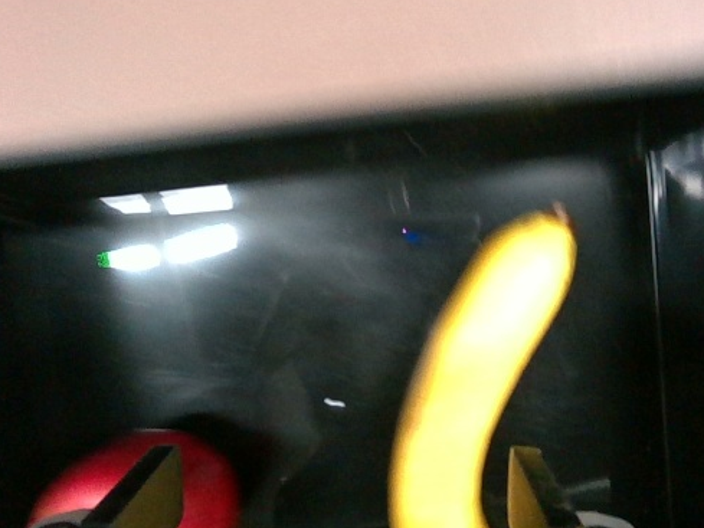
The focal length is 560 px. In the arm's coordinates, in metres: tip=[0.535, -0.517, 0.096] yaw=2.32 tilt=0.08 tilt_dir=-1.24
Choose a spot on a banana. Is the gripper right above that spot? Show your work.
Banana: at (470, 406)
Going straight down, the gripper lands at: (375, 383)
Error right in the picture ≈ 0.042 m
Error up in the picture ≈ 0.002 m
Picture right, in the arm's axes = (cos(yaw), sin(yaw)) = (cos(2.32), sin(2.32)) = (-0.681, 0.732)
Picture up, in the arm's axes = (-sin(yaw), cos(yaw)) = (-0.732, -0.681)
Move = error right × picture right + error up × picture up = 0.042 × (-0.681, 0.732) + 0.002 × (-0.732, -0.681) = (-0.030, 0.029) m
New position = tip + move = (0.535, -0.517) + (-0.030, 0.029) = (0.505, -0.488) m
Length of the move = √((-0.030)² + 0.029²) = 0.042 m
Lined up (within 0.02 m)? 0.042 ≥ 0.02, so no
